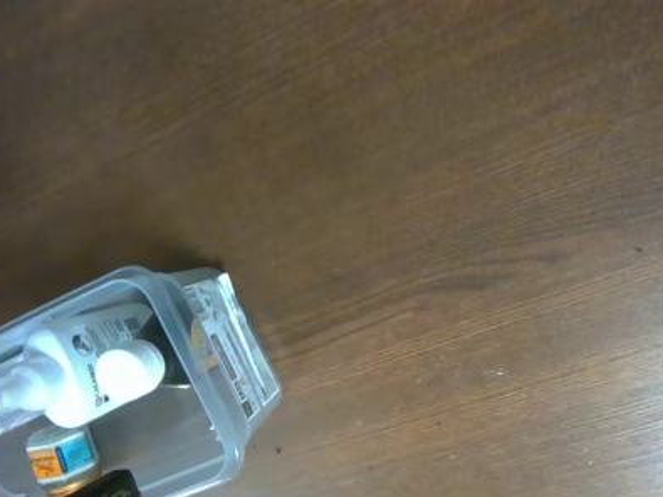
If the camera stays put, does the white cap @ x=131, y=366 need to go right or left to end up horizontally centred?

Right.

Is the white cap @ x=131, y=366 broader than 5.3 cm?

No.

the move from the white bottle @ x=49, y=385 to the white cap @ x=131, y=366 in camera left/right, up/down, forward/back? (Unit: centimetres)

5.3 cm right, 1.2 cm up, 1.4 cm back.

